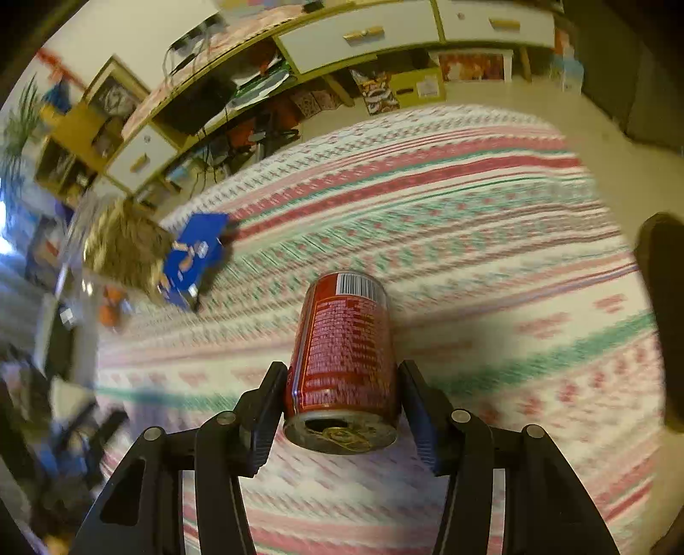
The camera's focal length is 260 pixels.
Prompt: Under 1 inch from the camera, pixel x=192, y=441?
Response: No

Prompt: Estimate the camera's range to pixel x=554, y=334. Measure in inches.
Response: 4.9

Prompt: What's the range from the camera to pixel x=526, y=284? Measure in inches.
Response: 5.6

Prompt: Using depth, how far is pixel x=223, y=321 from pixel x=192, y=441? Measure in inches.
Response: 6.3

